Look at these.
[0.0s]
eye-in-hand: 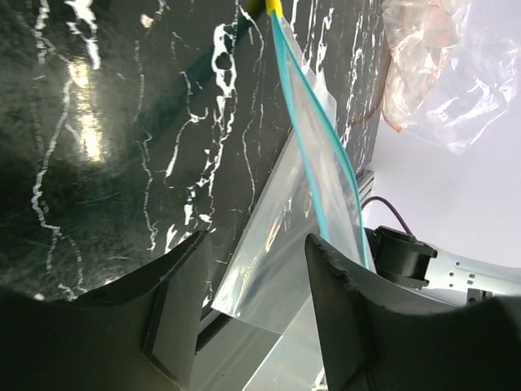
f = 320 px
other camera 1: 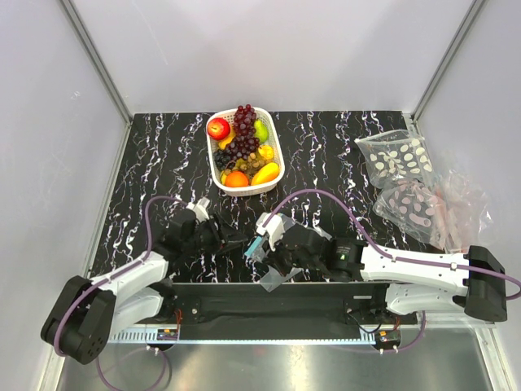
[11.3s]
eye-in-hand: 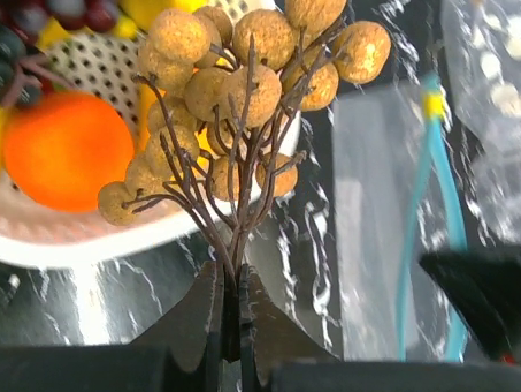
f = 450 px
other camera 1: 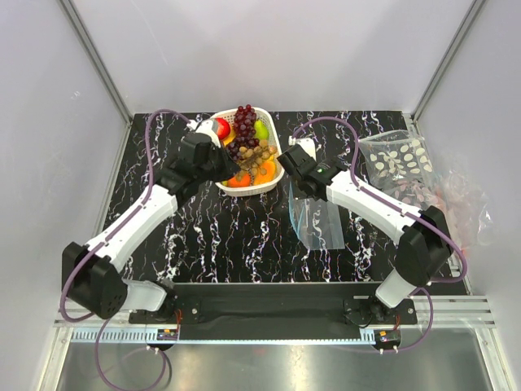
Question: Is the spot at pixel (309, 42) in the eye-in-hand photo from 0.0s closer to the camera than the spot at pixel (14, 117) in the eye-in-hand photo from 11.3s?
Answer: No.

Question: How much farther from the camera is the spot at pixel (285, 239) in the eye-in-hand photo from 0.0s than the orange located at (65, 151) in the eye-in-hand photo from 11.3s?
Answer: 125 mm.

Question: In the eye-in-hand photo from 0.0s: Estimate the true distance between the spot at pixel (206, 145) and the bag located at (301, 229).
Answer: 242 mm.

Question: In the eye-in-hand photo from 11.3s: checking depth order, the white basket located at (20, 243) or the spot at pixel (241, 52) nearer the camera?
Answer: The spot at pixel (241, 52).

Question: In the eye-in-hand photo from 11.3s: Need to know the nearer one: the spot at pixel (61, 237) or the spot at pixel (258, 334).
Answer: The spot at pixel (258, 334).

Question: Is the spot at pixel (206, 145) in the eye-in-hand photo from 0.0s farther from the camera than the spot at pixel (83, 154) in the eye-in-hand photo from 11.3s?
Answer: No.

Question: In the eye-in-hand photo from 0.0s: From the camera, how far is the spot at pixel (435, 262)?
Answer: 466 mm.

